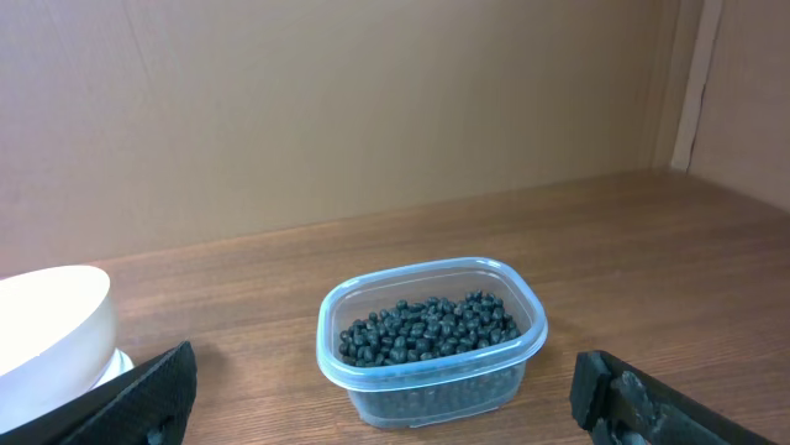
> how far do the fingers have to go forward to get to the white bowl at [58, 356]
Still 5.2 in.
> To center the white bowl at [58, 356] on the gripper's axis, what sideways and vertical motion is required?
It's 8.9 in to the left and 4.9 in down.
